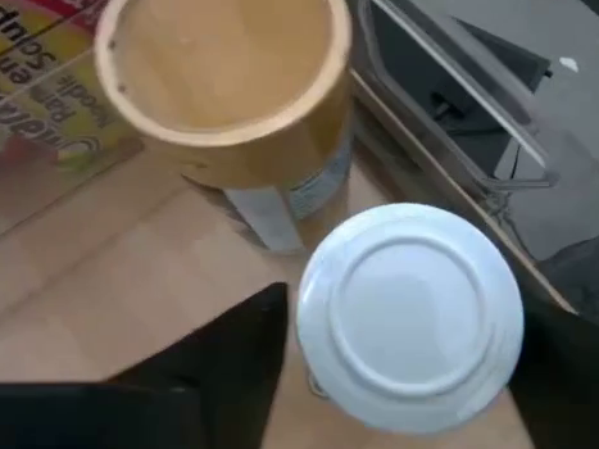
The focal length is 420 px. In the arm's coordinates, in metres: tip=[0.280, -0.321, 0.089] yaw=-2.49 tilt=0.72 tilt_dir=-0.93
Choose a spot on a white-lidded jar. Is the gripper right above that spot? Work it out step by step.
White-lidded jar: pixel (411, 313)
Where the gripper would land: (386, 297)
Offset right in the picture ≈ 0.003 m
Offset up in the picture ≈ -0.008 m
Picture right, in the arm's axes = (cos(yaw), sin(yaw)) = (cos(-2.49), sin(-2.49)) = (-0.795, -0.606)
Picture up, in the arm's axes = (-sin(yaw), cos(yaw)) = (0.606, -0.795)
Move = offset right × picture right + offset up × picture up = 0.003 × (-0.795, -0.606) + (-0.008) × (0.606, -0.795) = (-0.007, 0.005) m
Goal = tip + move = (0.280, -0.321) + (-0.007, 0.005) = (0.273, -0.316) m
Distance to move = √((-0.007)² + 0.005²) = 0.009 m
Lined up (within 0.02 m)? 0.009 < 0.02, so yes
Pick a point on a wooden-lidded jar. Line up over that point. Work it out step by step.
Wooden-lidded jar: pixel (227, 77)
Where the gripper would land: (386, 297)
Offset right in the picture ≈ -0.039 m
Offset up in the picture ≈ 0.048 m
Picture right, in the arm's axes = (cos(yaw), sin(yaw)) = (cos(-2.49), sin(-2.49)) = (-0.795, -0.606)
Picture up, in the arm's axes = (-sin(yaw), cos(yaw)) = (0.606, -0.795)
Move = offset right × picture right + offset up × picture up = -0.039 × (-0.795, -0.606) + 0.048 × (0.606, -0.795) = (0.060, -0.015) m
Goal = tip + move = (0.280, -0.321) + (0.060, -0.015) = (0.340, -0.336) m
Distance to move = √(0.060² + (-0.015)²) = 0.062 m
Already lined up (within 0.02 m)? 0.062 ≥ 0.02, so no
